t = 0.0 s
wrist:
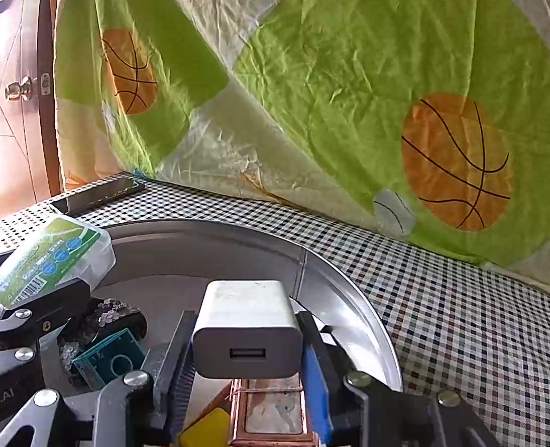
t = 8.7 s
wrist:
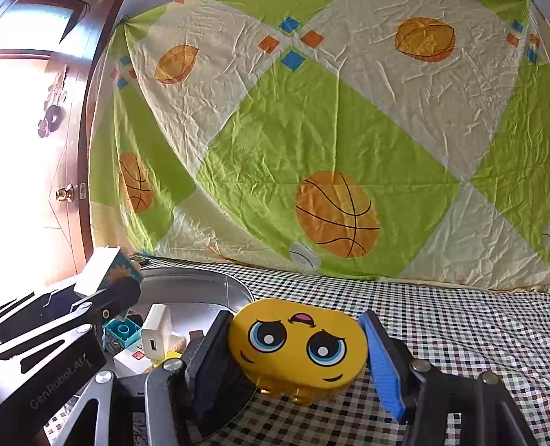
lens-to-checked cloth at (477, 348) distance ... 21 centimeters
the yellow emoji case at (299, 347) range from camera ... 10 centimeters
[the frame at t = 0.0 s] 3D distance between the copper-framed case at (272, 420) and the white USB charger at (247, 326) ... 6 centimeters
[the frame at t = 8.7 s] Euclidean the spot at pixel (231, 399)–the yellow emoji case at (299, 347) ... 12 centimeters
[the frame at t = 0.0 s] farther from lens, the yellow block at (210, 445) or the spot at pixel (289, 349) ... the yellow block at (210, 445)
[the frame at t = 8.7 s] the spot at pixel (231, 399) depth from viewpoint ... 16 centimeters
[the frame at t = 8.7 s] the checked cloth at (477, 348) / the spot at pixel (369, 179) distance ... 32 centimeters
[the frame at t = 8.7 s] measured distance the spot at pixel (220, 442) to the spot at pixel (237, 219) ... 43 centimeters
